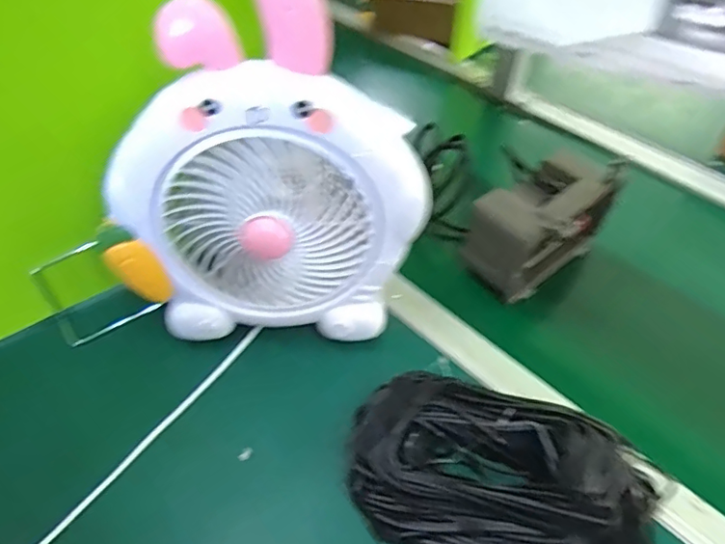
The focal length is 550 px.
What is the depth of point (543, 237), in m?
0.549
